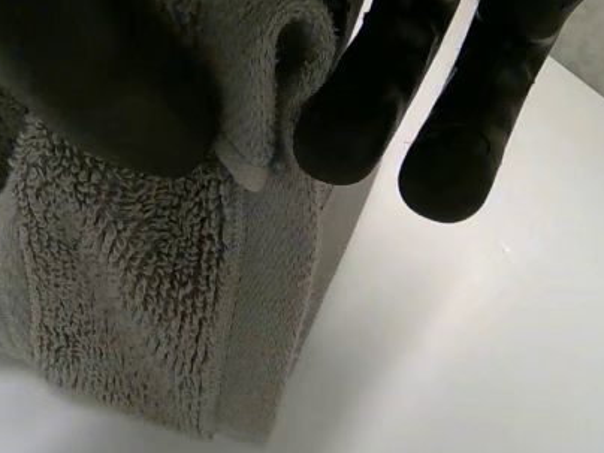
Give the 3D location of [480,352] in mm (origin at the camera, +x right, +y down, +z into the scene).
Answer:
(85, 60, 288)

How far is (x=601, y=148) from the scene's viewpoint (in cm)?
52.0

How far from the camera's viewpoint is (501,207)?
15.55 inches

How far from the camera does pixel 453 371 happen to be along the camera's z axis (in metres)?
0.272

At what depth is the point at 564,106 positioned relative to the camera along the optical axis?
55.0 cm

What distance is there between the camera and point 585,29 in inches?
23.42

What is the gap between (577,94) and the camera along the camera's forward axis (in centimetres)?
57.3

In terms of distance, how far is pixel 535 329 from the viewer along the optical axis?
31.2cm

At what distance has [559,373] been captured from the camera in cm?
29.1

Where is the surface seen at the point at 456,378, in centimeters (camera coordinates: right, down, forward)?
(6.9, 6.8, 26.9)

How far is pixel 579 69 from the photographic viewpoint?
2.003 ft

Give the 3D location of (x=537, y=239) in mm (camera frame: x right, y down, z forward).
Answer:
(146, 8, 379)
